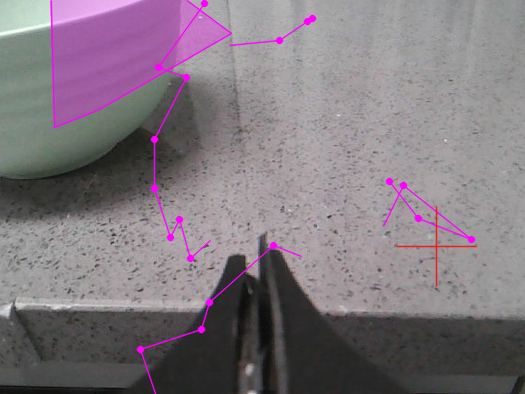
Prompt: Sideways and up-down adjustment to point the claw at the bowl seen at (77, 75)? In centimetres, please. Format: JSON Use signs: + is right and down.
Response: {"right_cm": -7.9, "down_cm": -3.8}

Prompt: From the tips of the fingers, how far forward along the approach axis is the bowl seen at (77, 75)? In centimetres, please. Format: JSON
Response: {"result_cm": 10.3}

